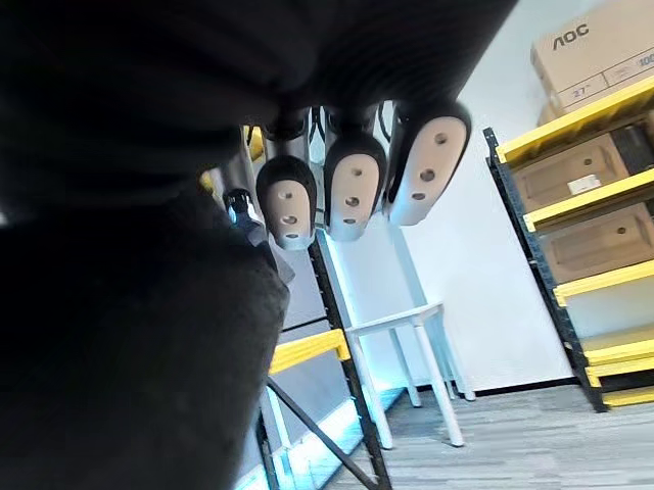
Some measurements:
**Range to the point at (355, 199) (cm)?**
9 centimeters

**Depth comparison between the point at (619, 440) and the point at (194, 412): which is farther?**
the point at (619, 440)

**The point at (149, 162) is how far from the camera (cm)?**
6 centimeters

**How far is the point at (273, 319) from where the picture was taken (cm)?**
10 centimeters

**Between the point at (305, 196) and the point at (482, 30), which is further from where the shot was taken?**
the point at (305, 196)

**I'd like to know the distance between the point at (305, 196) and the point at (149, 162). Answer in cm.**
4 centimeters

